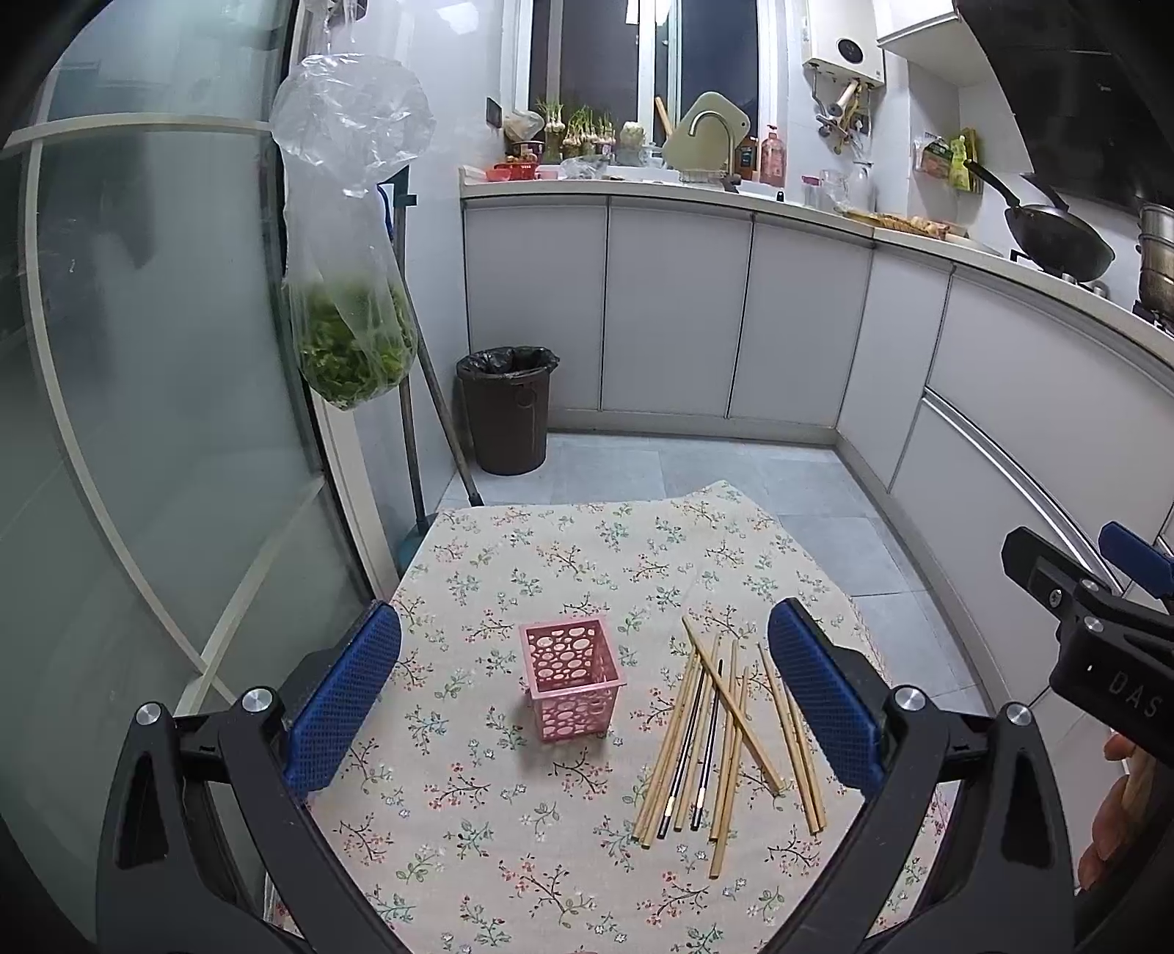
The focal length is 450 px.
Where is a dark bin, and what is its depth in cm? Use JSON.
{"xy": [503, 382], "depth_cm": 108.4}
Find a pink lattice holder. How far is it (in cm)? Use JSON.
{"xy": [572, 667], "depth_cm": 43.0}
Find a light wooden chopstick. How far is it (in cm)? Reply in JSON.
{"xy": [772, 776], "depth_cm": 33.3}
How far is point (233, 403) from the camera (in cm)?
29.1
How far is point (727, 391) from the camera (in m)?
1.34
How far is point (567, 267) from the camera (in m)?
1.16
